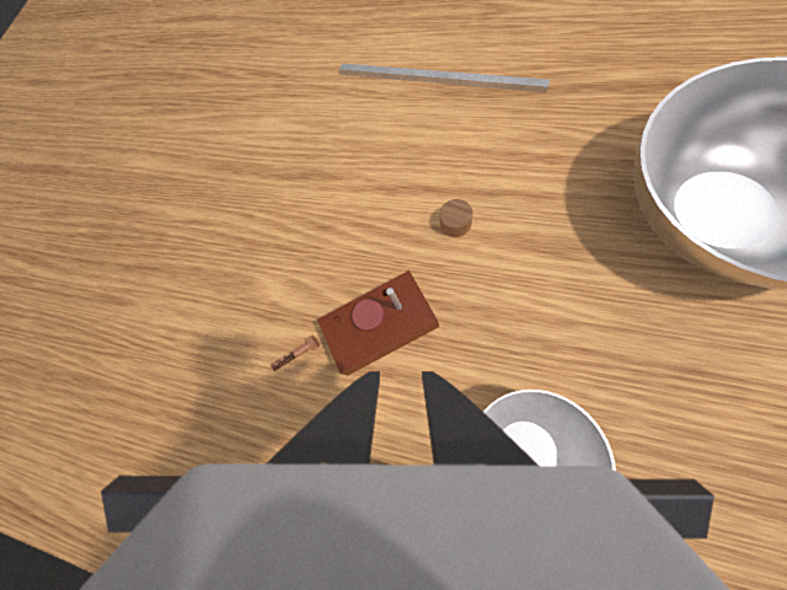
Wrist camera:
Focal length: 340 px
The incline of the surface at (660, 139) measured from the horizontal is 55 degrees.
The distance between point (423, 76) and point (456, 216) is 0.202 metres.
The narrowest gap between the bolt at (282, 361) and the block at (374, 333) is 0.013 metres.
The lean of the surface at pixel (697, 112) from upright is 32 degrees.
